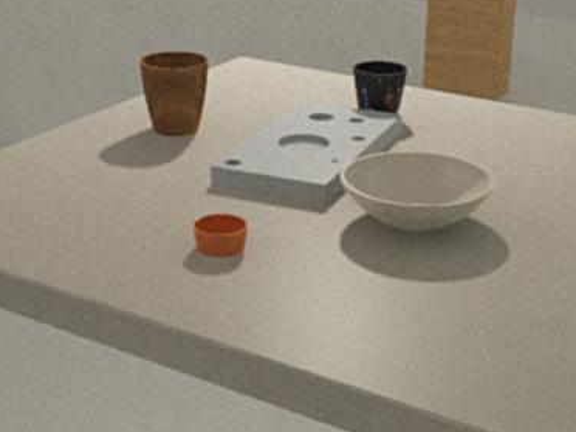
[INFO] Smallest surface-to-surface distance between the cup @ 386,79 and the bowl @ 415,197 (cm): 15.9
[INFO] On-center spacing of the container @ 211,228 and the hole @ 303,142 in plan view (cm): 18.3
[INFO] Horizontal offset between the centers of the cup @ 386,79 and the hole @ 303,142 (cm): 13.6
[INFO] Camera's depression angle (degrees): 23
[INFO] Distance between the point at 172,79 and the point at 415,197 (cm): 24.5
